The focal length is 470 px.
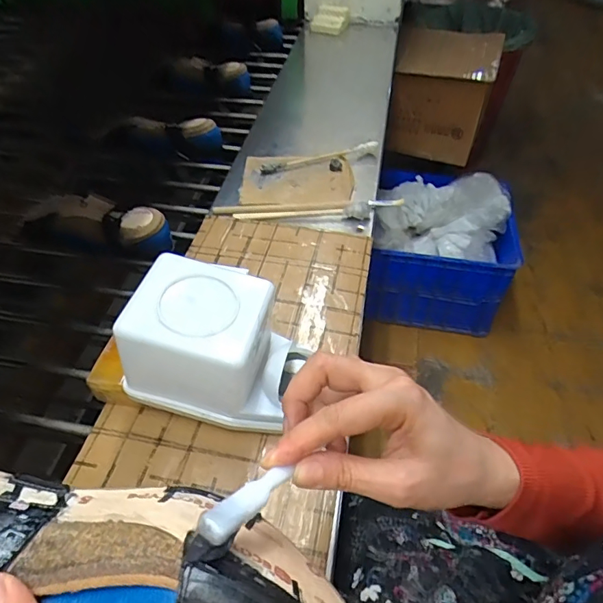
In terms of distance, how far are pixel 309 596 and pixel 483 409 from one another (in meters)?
1.307

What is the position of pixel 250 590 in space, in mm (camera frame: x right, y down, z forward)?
(-20, 114, 186)

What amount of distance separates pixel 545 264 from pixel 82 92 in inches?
62.76

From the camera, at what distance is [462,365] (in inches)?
59.27

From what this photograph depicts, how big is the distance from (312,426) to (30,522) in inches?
5.22

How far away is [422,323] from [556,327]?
464 millimetres

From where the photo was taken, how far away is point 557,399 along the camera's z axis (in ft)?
4.574

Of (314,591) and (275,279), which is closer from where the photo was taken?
(314,591)

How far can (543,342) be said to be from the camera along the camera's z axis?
60.23 inches

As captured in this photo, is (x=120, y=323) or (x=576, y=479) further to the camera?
(x=120, y=323)

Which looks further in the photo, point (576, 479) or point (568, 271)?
point (568, 271)

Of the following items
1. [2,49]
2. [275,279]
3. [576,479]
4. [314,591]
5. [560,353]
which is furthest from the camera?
[560,353]

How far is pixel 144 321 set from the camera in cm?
36.3

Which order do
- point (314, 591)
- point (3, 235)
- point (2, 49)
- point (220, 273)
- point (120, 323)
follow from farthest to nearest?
point (2, 49), point (3, 235), point (220, 273), point (120, 323), point (314, 591)

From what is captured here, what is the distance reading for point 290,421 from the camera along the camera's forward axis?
25.6 centimetres

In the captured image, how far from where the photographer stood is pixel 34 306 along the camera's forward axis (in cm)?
94.9

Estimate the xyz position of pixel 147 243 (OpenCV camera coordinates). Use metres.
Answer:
(-0.208, -0.078, 0.636)

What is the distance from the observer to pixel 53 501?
225 mm

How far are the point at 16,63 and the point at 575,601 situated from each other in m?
1.534

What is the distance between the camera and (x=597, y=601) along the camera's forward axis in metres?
0.206

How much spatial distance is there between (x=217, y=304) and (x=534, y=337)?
143.1cm

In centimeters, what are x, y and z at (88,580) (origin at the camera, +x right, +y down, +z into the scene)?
(-8.6, 11.3, 19.0)

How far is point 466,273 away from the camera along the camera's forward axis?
133.7cm
